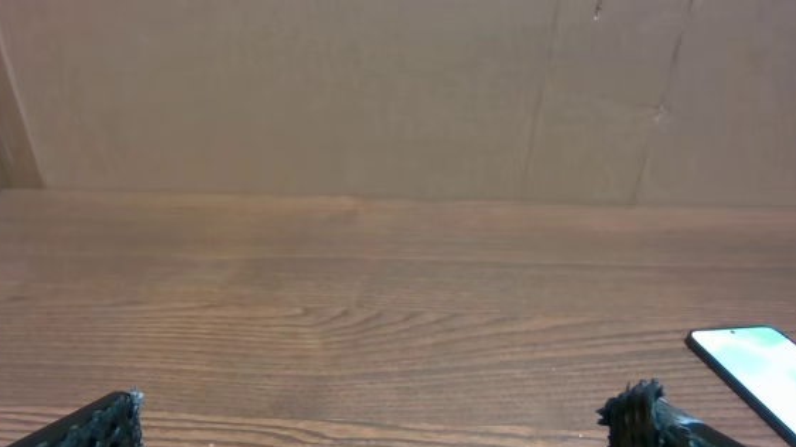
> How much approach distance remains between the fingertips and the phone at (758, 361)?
0.200 m
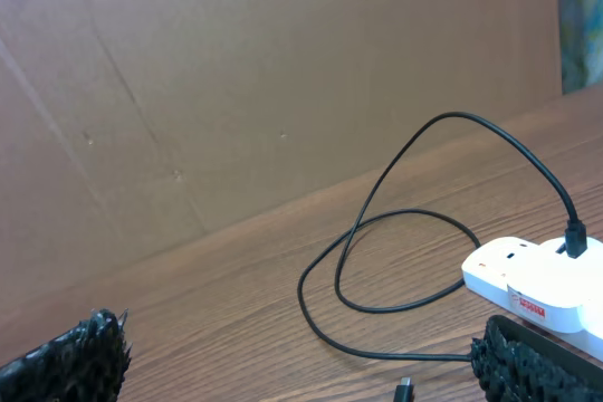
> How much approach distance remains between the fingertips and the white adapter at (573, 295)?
0.116 m
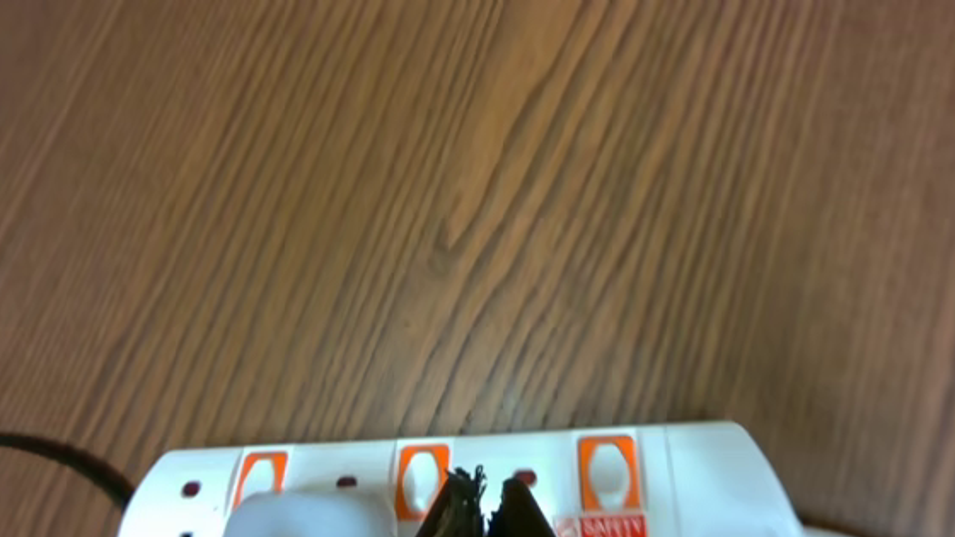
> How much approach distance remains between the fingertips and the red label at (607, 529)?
0.039 m
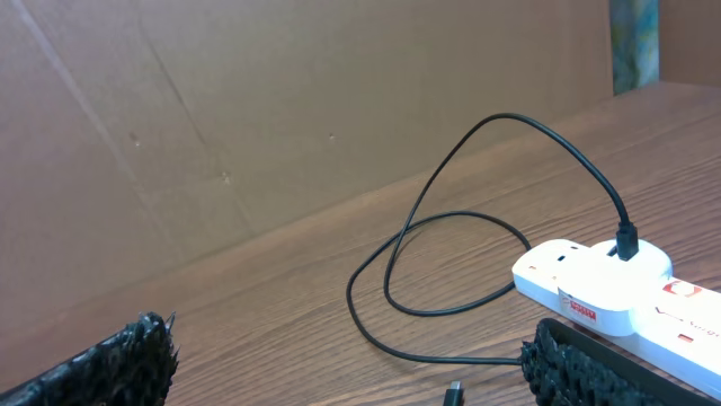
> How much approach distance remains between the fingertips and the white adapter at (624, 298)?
0.116 m
